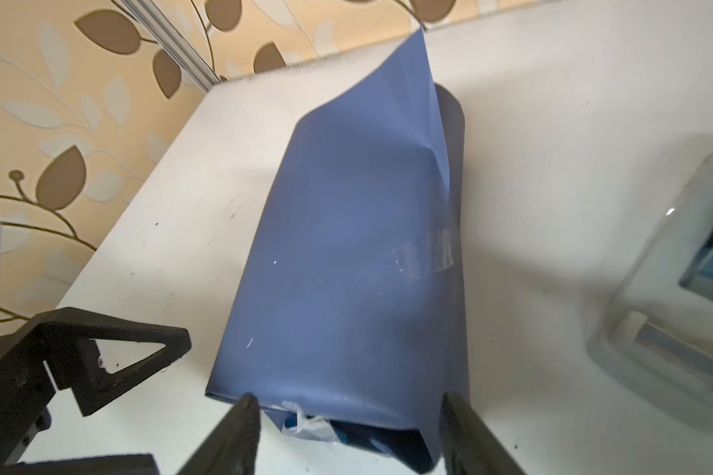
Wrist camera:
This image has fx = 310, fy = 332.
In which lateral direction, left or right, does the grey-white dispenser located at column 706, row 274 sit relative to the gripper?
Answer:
right
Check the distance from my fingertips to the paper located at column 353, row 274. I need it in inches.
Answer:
3.0
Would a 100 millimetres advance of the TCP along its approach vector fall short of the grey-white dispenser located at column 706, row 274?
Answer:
no
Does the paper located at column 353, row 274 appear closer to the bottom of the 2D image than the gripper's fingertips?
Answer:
no
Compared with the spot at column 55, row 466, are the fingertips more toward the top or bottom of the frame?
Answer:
top
